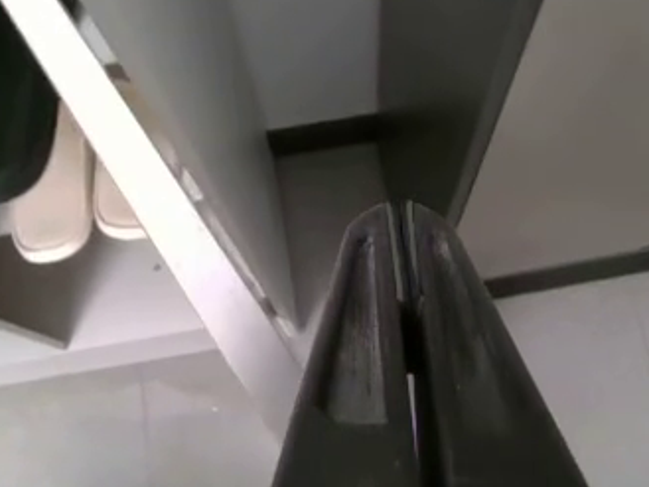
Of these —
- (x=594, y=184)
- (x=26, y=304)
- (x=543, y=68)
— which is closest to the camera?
(x=543, y=68)

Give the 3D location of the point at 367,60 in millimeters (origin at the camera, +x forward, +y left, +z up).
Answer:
(880, -60, 247)

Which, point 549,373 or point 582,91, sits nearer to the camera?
point 582,91

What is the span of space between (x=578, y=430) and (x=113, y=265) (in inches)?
27.90

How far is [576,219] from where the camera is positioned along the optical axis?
0.66 metres

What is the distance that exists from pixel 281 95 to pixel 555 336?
54.9 centimetres

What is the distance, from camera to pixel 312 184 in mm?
1072

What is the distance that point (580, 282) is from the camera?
3.237ft

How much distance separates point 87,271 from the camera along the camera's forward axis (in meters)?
0.89

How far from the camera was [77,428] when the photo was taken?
3.276 ft

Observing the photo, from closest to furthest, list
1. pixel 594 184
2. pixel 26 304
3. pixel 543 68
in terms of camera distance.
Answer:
pixel 543 68 < pixel 594 184 < pixel 26 304

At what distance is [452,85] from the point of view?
1.543 feet

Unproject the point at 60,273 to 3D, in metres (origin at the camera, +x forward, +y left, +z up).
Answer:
(0.886, 0.352, -0.040)

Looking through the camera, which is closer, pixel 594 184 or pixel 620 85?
pixel 620 85

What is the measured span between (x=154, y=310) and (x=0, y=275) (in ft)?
0.66

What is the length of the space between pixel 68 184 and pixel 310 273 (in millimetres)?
463

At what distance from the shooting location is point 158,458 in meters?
0.98

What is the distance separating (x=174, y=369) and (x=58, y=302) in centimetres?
21.9

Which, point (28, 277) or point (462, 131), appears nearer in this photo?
point (462, 131)

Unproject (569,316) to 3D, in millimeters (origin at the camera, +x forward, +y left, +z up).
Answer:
(992, -382, -114)

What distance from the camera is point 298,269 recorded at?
1.03 m

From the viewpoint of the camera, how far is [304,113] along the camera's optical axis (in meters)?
0.98

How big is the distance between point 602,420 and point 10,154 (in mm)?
874
